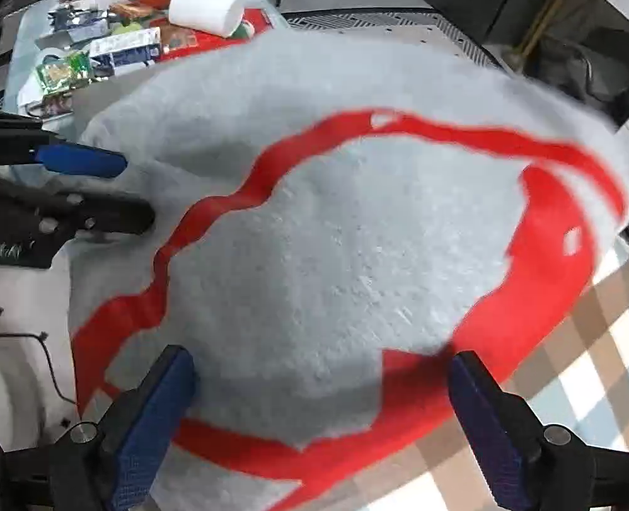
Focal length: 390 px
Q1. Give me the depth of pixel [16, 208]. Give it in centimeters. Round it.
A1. It's roughly 11 cm from the lens.

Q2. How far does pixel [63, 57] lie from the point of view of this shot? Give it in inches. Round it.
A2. Maybe 20 in.

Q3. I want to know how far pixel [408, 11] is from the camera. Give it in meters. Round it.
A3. Maybe 1.33 m.

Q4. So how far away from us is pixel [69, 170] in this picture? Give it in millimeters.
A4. Depth: 166 mm.

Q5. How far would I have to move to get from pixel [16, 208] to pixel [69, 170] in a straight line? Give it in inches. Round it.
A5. Just about 3 in.

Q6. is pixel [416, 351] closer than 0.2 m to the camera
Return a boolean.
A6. True

